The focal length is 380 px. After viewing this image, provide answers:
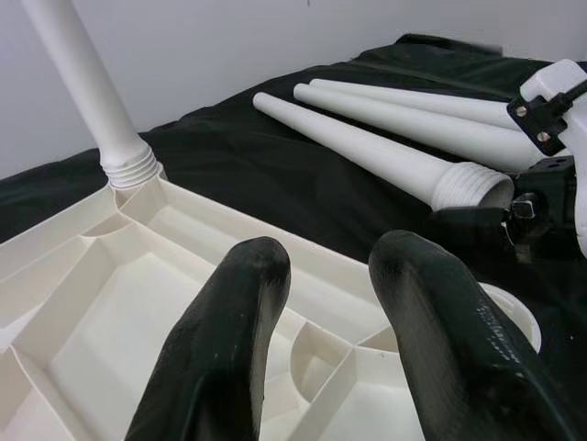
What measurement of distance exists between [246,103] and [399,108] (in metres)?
0.21

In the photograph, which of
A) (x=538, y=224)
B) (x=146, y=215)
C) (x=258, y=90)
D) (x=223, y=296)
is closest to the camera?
(x=223, y=296)

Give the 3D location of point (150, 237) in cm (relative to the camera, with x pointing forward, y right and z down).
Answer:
(25.9, -10.3, 1.2)

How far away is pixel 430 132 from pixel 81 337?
331 mm

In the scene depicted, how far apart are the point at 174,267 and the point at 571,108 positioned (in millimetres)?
241

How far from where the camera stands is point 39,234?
26.6cm

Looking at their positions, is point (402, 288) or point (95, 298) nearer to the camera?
point (402, 288)

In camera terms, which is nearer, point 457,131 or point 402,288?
point 402,288

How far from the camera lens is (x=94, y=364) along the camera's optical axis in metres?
0.20

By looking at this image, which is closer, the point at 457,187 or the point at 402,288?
the point at 402,288

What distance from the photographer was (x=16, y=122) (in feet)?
1.32

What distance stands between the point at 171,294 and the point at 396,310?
17.9 centimetres

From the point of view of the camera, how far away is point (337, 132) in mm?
370

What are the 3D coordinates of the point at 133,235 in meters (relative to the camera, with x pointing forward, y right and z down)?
(0.266, -0.118, 0.011)

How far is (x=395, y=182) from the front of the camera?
0.31 m

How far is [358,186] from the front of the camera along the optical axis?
0.32 metres

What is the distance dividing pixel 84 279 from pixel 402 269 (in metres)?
0.23

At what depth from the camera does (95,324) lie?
0.722ft

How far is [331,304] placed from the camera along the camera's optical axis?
0.21 m

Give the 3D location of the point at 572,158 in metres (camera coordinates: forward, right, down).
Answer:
(0.199, 0.150, -0.034)

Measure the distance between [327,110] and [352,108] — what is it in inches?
2.08

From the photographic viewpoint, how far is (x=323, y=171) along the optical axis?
0.34 metres

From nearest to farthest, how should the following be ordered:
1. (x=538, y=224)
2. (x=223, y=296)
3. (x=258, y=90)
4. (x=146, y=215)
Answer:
1. (x=223, y=296)
2. (x=538, y=224)
3. (x=146, y=215)
4. (x=258, y=90)
